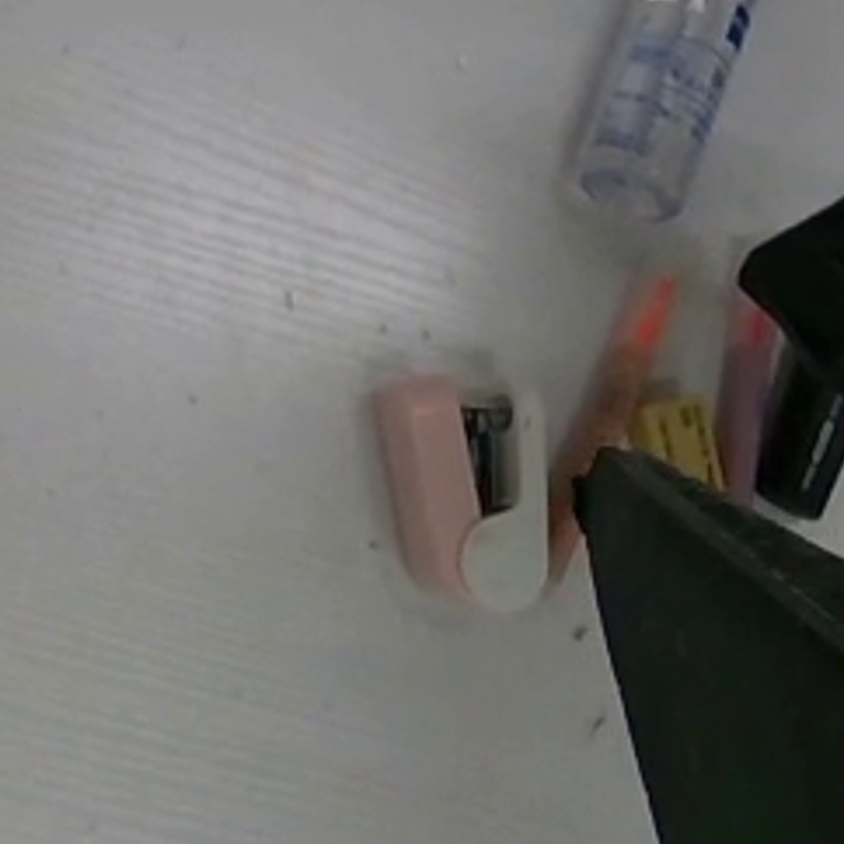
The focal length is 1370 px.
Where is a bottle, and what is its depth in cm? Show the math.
Pixel: (681, 40)
Endpoints: (631, 11), (739, 51)
Size in pixels = √((739 − 631)² + (51 − 11)²) = 115 px
Physical size ≈ 3.5 cm
Distance = focal length × physical size ÷ size in pixels = 1370 × 3.5 ÷ 115 = 41.7 cm
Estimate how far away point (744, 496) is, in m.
0.422
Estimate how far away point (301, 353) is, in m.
0.385
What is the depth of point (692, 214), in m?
0.432
